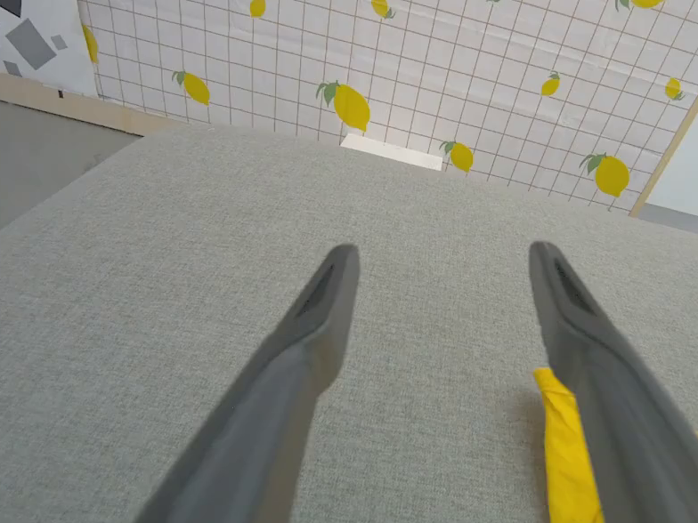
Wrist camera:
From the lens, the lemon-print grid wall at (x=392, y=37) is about 80.4 cm away.
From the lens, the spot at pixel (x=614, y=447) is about 5.8 cm away.
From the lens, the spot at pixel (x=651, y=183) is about 84.6 cm away.
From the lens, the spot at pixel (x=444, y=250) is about 32.4 cm away.
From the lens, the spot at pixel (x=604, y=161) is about 84.3 cm away.
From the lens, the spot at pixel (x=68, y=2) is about 92.8 cm away.
